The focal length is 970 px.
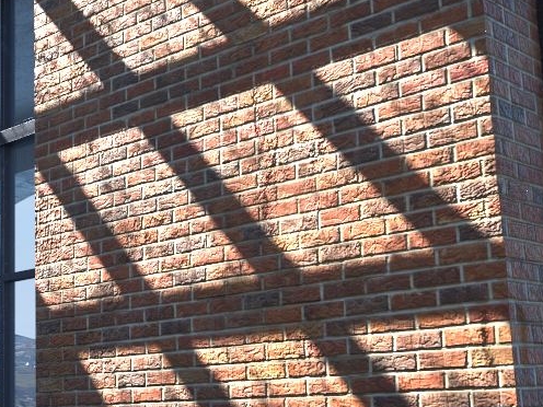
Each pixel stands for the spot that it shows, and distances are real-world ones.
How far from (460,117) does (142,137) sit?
155cm

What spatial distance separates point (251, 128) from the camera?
12.4 feet

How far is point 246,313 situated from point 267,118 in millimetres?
748

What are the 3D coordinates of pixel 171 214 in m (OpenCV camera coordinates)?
(-0.42, 0.05, 4.01)

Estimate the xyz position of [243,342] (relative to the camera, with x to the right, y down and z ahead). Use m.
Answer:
(-0.11, 0.53, 3.67)

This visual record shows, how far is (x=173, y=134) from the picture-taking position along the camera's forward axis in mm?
4063

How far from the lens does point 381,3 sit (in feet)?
11.3

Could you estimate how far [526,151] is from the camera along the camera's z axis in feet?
10.6

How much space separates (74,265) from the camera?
4393 mm

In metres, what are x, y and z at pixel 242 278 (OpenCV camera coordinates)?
(-0.11, 0.29, 3.71)

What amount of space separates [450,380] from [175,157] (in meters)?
1.56

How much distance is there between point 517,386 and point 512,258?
1.30 feet

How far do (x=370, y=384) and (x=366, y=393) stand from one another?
0.04m

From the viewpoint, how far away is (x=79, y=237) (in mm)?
4395

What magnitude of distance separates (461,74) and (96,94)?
1891 mm

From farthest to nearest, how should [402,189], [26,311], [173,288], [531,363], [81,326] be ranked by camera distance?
[26,311]
[81,326]
[173,288]
[402,189]
[531,363]

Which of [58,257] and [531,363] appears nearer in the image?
[531,363]

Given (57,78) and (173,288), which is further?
(57,78)

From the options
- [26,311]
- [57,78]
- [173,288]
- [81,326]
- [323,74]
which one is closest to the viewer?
[323,74]

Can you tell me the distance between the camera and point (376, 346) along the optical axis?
10.7 ft

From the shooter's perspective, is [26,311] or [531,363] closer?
[531,363]

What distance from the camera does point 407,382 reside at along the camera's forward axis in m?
3.17

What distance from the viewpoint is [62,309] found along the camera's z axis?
14.5ft
